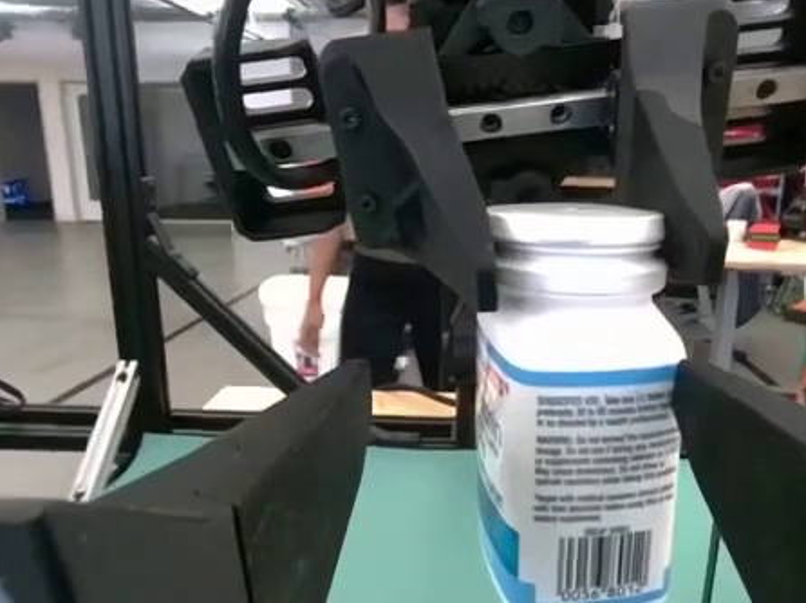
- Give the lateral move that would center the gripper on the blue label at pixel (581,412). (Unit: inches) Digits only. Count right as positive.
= 0.4
